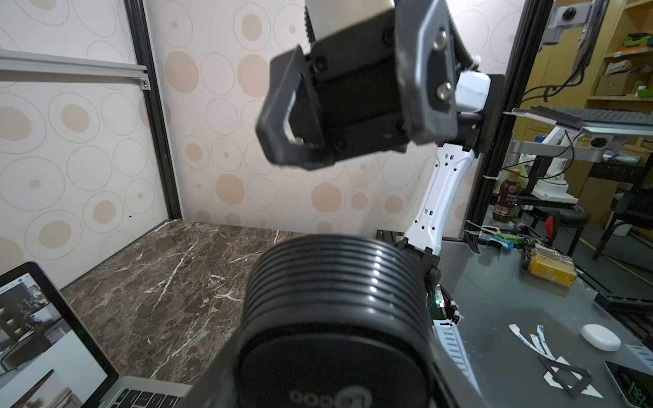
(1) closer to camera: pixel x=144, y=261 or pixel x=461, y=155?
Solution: pixel x=461, y=155
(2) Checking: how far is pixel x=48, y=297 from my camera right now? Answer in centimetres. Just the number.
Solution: 31.1
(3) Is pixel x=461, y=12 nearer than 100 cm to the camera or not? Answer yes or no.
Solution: yes
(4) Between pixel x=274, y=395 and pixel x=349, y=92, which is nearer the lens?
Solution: pixel x=274, y=395
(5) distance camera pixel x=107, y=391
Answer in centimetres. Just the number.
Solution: 35.8
